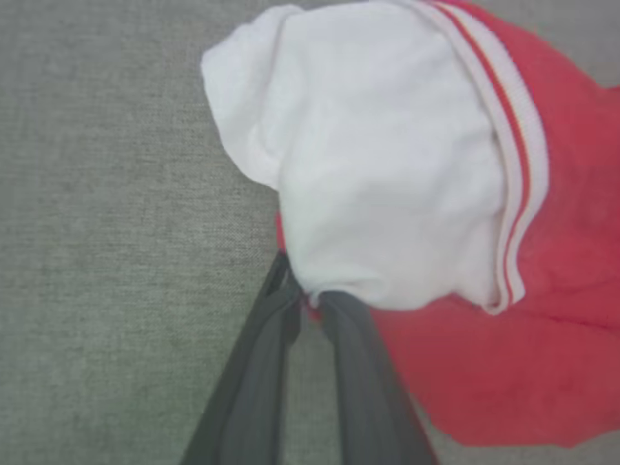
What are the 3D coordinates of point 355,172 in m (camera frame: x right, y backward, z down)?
(0.012, -0.085, -0.016)

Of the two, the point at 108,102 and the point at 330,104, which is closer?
the point at 330,104

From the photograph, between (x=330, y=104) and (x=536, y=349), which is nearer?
(x=330, y=104)

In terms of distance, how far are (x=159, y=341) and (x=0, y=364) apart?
5.4cm

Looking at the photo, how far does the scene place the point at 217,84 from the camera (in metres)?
0.097

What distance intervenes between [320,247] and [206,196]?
0.190 ft

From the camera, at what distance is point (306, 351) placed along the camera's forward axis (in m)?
0.119

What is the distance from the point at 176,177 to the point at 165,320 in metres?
0.054

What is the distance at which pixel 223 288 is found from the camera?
4.69 inches

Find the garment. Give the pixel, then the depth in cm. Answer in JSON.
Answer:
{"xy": [392, 161], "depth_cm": 8.5}

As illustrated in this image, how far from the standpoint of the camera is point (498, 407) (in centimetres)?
11.3

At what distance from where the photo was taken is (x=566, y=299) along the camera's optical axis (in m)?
0.118

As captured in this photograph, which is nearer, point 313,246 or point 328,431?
point 313,246

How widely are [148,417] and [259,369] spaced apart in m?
0.074

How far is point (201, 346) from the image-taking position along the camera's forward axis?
0.116m

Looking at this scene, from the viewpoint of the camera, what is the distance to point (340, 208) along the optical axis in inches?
3.42

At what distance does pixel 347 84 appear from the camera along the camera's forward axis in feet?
0.297

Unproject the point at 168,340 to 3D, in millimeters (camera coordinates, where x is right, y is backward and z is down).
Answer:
(-50, -115, 38)
